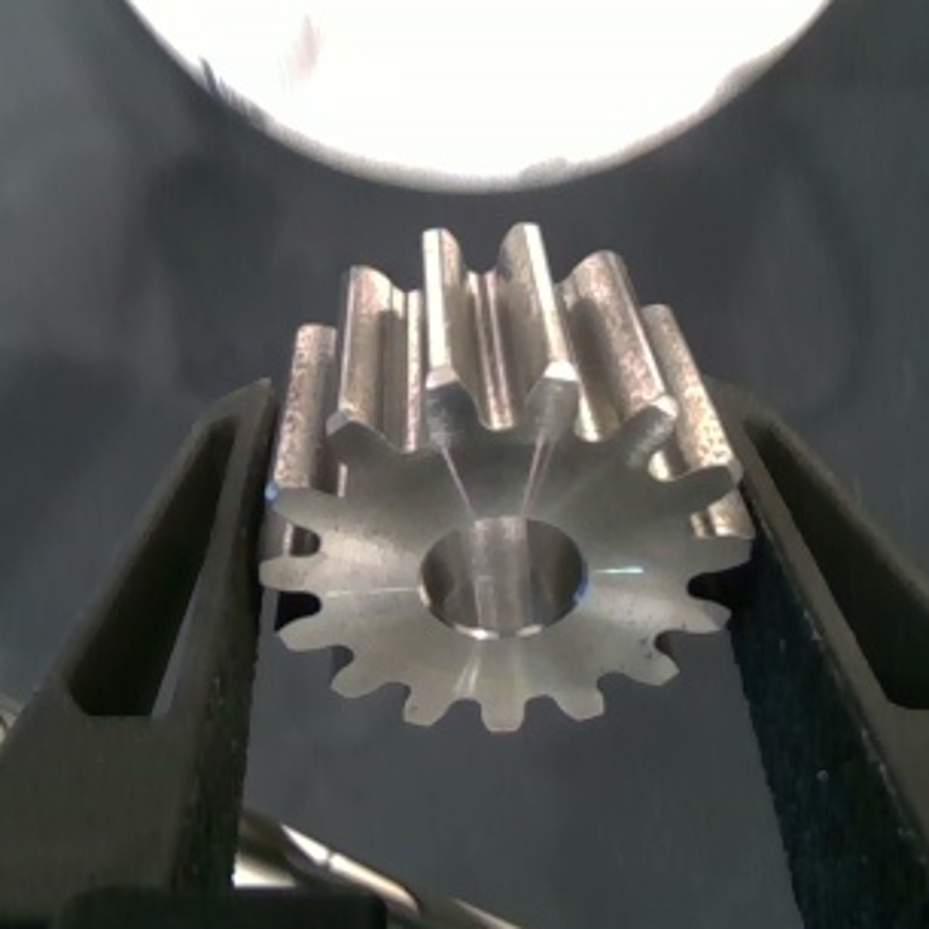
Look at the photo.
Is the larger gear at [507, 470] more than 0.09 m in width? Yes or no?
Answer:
no
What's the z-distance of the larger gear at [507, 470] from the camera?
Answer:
Roughly 9.2 cm.
